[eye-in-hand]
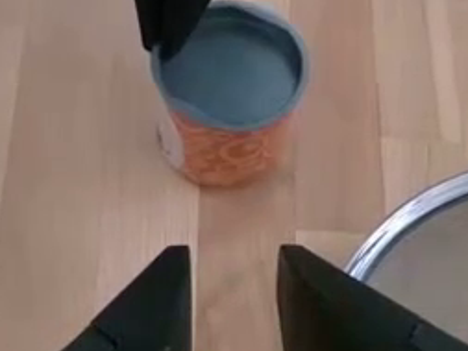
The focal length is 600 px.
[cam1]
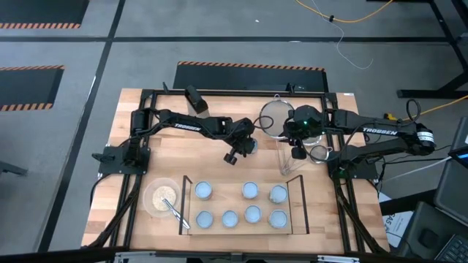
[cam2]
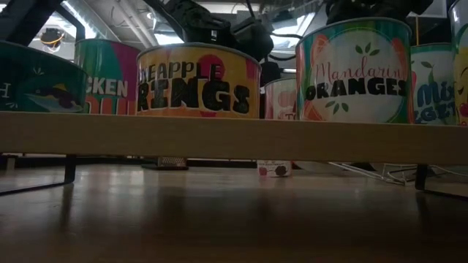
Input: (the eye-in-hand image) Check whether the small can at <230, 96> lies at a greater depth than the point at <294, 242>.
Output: Nope
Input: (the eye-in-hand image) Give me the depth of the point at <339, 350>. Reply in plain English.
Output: From the lens, the point at <339, 350> is about 7.6 centimeters away.
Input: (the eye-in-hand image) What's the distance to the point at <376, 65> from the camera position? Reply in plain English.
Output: The camera is separated from the point at <376, 65> by 33.1 centimeters.
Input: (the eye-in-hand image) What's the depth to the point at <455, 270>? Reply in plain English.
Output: Measured from the camera, the point at <455, 270> is 25.8 centimeters away.
